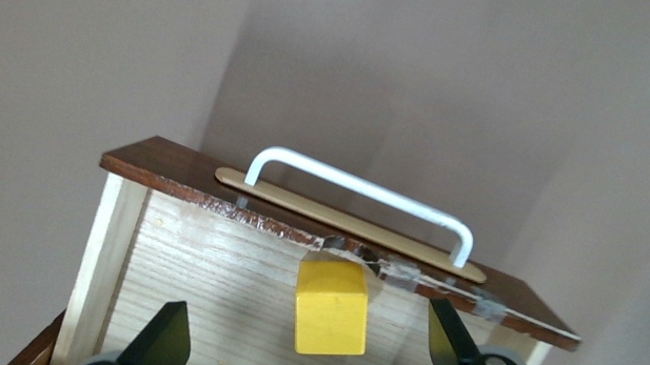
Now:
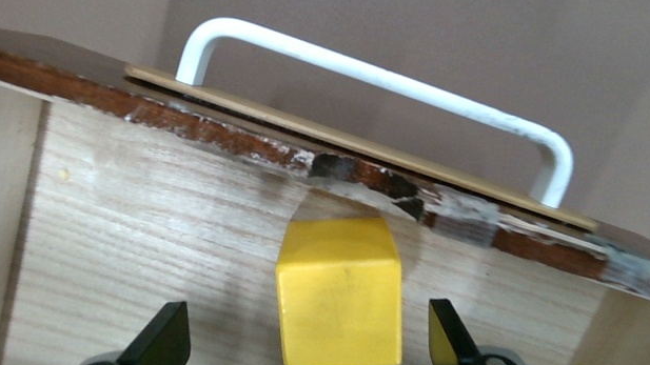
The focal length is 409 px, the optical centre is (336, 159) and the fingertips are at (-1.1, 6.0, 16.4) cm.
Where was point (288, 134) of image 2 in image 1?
[308, 221]
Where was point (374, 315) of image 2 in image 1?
[350, 324]
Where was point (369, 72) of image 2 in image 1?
[355, 183]
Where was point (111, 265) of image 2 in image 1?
[182, 281]
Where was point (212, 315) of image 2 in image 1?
[245, 316]
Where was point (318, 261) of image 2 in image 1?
[320, 291]
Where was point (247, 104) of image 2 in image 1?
[283, 198]
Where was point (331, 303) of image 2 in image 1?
[325, 316]
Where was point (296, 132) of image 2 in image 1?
[313, 218]
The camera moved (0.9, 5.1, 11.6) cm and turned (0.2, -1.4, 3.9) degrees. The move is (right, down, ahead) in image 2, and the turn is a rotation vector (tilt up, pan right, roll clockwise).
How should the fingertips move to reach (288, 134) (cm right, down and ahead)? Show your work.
In image 1: (308, 221)
Lens distortion: small
Corrected for the turn = (308, 221) rotated by (-0.2, 1.4, -3.9) degrees = (322, 224)
Shift in y = 224 - 134 = 90 px
Pixels from centre = 224 - 159 = 65 px
Depth = (focal length × move down - pixels from centre × move ahead) / shift = (409 × 5.1 - 65 × 11.6) / 90 = (2085.9 - 754) / 90 = 1331.9 / 90 = 14.8 cm
Right of the camera = (x - centre x) × depth / focal length = (288 - 336) × 14.8 / 409 = -1.7 cm
Down from the camera = (y - centre y) × depth / focal length = (134 - 159) × 14.8 / 409 = -0.9 cm
From the fingertips = (right, down, depth) - fingertips = (-1.7, -0.9, 14.8) - (-1.1, 6.0, 16.4) = (-0.6, -6.9, -1.6) cm
Between the fingers? no
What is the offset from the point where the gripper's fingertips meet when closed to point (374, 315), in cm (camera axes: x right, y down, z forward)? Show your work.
In image 1: (350, 324)
Lens distortion: small
Corrected for the turn = (350, 324) rotated by (-0.2, 1.4, -3.9) degrees = (371, 324)
Shift in y = 324 - 315 = 9 px, too small to triangulate
Depth by eye ≈ 15.7 cm
Right of the camera = (x - centre x) × depth / focal length = (374 - 336) × 15.7 / 409 = 1.5 cm
Down from the camera = (y - centre y) × depth / focal length = (315 - 159) × 15.7 / 409 = 6.0 cm
From the fingertips = (right, down, depth) - fingertips = (1.5, 6.0, 15.7) - (-1.1, 6.0, 16.4) = (2.6, 0.0, -0.7) cm
Between the fingers? maybe
